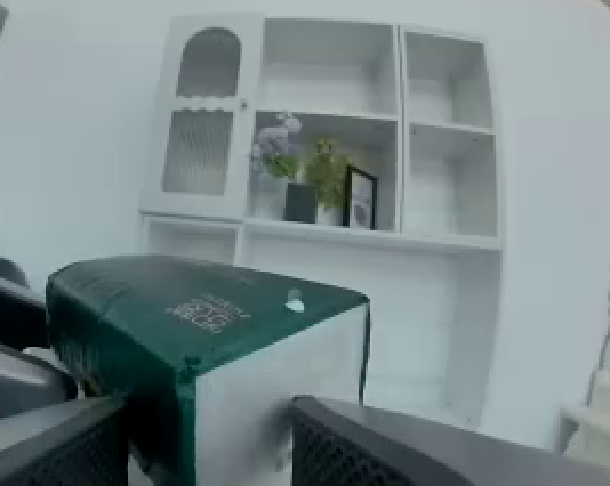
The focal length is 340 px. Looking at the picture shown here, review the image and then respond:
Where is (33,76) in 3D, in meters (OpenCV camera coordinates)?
(-1.201, -0.769, 1.145)

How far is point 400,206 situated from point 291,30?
650 millimetres

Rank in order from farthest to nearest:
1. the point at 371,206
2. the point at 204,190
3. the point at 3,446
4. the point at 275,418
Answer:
the point at 371,206 > the point at 204,190 > the point at 275,418 > the point at 3,446

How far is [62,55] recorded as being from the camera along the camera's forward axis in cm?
115.4

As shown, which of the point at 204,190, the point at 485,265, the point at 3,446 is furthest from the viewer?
the point at 485,265

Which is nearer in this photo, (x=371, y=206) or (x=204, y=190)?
(x=204, y=190)

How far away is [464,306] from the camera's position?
1.092m

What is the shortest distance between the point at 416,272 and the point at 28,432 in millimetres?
1174

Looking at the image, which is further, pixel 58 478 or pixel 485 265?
pixel 485 265

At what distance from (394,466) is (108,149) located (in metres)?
1.343

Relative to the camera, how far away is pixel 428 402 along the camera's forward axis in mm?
1105

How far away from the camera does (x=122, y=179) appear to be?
3.632ft

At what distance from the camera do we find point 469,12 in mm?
1251

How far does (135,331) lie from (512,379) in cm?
134.9

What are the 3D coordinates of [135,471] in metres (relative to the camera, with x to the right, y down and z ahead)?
(-0.053, 0.079, 0.096)

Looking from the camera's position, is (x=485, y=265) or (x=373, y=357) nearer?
(x=485, y=265)

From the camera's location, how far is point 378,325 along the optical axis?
1.131m

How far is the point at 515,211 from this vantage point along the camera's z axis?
1.173 meters

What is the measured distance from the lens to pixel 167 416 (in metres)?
0.085

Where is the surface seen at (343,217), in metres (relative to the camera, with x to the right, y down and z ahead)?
(0.116, -0.073, 1.032)

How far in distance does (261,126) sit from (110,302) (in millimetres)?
921

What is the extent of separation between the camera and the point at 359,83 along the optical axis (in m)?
1.190

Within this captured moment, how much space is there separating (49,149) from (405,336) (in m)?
1.513
